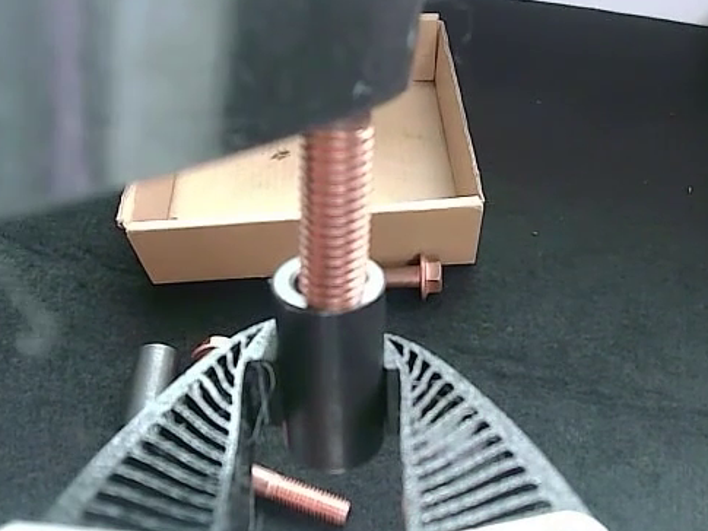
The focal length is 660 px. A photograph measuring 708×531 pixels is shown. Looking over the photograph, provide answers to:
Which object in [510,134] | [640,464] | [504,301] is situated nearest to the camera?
[640,464]

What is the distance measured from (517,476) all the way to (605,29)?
41.9 centimetres

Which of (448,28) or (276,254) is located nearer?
(276,254)

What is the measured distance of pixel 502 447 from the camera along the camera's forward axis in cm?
9.5

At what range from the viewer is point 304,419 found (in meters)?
0.119

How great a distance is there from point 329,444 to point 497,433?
0.116 ft

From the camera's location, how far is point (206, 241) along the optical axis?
0.285m

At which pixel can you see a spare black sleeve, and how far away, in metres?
(154, 375), 0.275 metres

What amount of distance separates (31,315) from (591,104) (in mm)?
324

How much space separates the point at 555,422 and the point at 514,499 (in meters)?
0.195

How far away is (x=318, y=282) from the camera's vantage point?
103 mm

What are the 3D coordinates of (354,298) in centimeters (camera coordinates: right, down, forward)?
(0.0, 0.5, 10.6)

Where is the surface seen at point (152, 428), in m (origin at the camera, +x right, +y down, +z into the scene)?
(-0.029, 0.024, 0.097)

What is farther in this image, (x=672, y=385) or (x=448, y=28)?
(x=448, y=28)

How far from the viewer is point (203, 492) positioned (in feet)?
0.290

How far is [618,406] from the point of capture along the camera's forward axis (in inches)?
10.73

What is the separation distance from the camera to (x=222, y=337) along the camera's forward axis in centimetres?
28.4

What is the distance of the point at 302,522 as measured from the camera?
249 millimetres

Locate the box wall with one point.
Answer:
(256,250)
